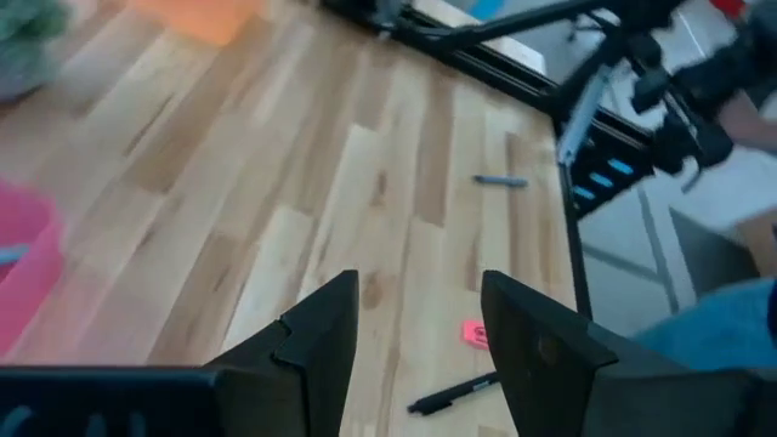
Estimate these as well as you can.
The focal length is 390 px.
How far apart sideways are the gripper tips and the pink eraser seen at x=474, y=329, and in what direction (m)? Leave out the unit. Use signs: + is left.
-0.071
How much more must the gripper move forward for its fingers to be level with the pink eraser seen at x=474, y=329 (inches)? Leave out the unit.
9.1
